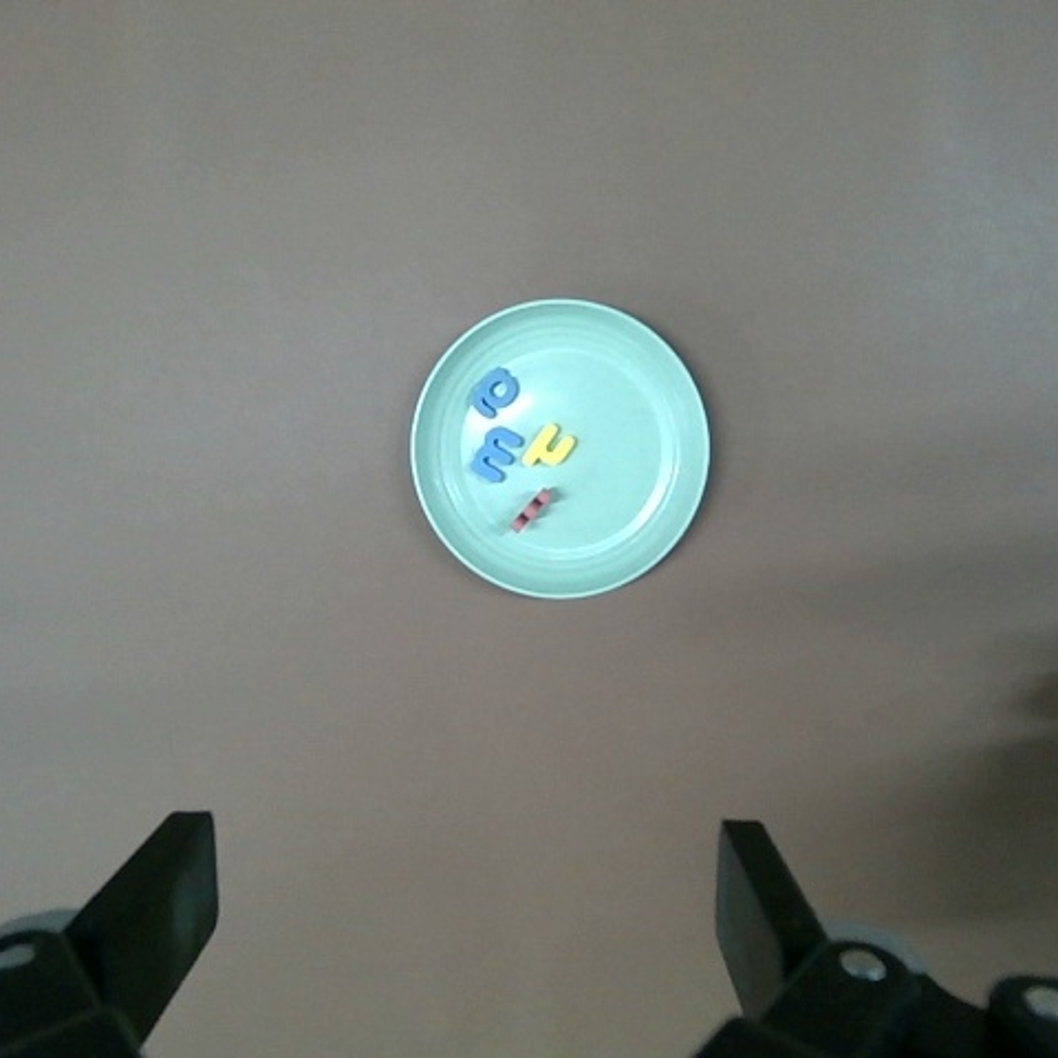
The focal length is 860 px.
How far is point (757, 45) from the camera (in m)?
0.543
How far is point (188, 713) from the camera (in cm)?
65.3
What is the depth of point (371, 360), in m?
0.600
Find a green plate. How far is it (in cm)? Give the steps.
Position in the image: (635, 519)
Edge pixels: (408, 449), (710, 449)
Size in pixels = 710 − 408 = 302 px
True size ≈ 20.2 cm
Distance from the camera = focal length × true size ÷ size in pixels = 860 × 20.2 ÷ 302 = 57.5 cm
